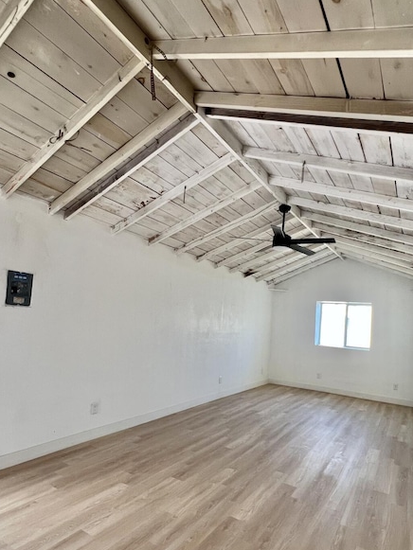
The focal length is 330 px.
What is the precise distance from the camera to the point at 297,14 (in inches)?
56.5

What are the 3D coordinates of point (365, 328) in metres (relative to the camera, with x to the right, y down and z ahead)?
(3.49, 1.19, 6.98)

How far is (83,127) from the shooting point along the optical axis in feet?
8.37

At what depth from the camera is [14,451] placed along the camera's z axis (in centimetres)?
300

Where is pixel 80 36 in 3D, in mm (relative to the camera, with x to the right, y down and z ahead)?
(-650, -1234, 1928)

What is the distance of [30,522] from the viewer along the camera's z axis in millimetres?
2162

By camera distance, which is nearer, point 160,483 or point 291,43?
point 291,43

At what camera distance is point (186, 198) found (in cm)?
367

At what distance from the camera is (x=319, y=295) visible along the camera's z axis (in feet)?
24.6

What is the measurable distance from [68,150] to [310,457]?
379 cm

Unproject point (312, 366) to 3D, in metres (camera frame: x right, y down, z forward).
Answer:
(2.44, 2.15, 7.32)

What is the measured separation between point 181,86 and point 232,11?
2.37ft

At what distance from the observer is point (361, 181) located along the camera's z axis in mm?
2780

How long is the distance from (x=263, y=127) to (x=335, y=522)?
3004 mm

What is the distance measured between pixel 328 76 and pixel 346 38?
0.33 m

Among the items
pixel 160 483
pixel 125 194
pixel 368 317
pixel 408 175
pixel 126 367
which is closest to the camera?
pixel 408 175

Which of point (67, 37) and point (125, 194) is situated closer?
point (67, 37)

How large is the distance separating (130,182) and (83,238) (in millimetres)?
952

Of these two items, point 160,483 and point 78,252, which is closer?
point 160,483

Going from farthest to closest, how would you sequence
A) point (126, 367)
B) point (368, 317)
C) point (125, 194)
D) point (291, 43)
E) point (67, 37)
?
point (368, 317)
point (126, 367)
point (125, 194)
point (67, 37)
point (291, 43)

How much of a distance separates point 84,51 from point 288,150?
5.21 feet

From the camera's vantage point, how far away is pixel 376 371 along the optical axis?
21.6 feet

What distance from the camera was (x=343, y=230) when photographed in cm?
482
